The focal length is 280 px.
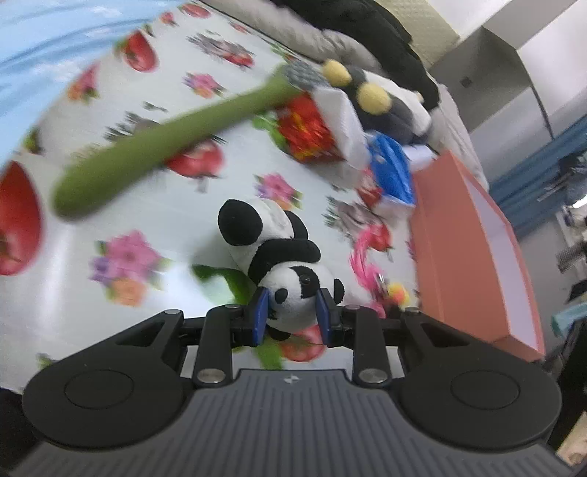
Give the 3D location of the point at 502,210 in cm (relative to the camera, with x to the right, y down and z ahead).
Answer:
(190.3, -18.7, 195.4)

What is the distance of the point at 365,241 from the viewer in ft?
1.12

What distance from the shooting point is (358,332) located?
3.20 inches

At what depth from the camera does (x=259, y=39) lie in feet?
1.52

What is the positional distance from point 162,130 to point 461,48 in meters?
2.35

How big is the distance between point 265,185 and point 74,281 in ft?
0.68

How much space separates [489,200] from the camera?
0.49 meters

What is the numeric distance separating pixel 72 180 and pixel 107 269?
0.07m

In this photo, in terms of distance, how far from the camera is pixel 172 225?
205 millimetres

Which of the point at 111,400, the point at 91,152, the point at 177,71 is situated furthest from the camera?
the point at 177,71

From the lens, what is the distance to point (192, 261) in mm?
202

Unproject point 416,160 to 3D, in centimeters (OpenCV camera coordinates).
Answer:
(23.1, -13.2, 46.5)

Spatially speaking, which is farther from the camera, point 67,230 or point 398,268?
point 398,268

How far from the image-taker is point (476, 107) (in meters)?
1.68

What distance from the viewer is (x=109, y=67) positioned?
196mm

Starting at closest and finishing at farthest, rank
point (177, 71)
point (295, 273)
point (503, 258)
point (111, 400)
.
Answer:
point (111, 400) < point (295, 273) < point (177, 71) < point (503, 258)

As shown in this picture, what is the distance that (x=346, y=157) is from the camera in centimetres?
33.7

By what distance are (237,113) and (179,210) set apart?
14.5 cm

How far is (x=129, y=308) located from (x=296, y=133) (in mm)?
278

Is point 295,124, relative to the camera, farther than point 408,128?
No

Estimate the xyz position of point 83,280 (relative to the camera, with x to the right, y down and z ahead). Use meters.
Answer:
(-0.142, 0.034, 0.145)

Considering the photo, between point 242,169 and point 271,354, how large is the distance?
18.4 cm

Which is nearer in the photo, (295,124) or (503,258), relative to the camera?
(295,124)
